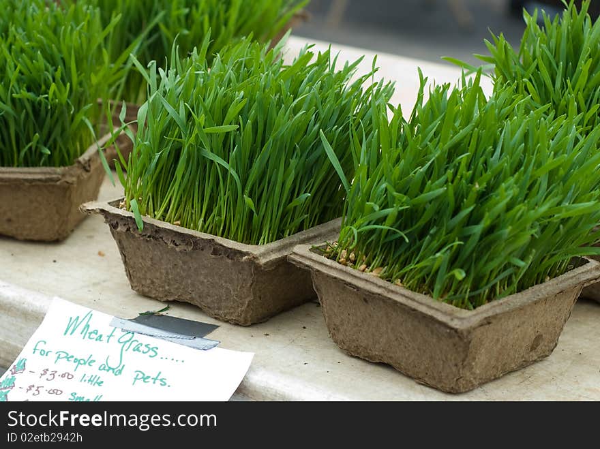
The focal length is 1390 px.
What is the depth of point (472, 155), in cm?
117.8
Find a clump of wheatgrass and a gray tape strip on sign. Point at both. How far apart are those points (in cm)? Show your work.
Clump of wheatgrass: pixel (247, 142), depth ≈ 126.8 cm
Gray tape strip on sign: pixel (165, 334), depth ≈ 128.1 cm
Difference across the image ≈ 19.3 cm
Depth difference = 128.1 - 126.8 = 1.3 cm
Total distance = √(difference across the image² + depth difference²) = √(19.3² + 1.3²) = 19.3 cm
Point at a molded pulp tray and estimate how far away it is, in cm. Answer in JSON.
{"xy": [212, 266], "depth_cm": 130.7}
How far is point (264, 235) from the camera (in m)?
1.296
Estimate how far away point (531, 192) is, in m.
1.154
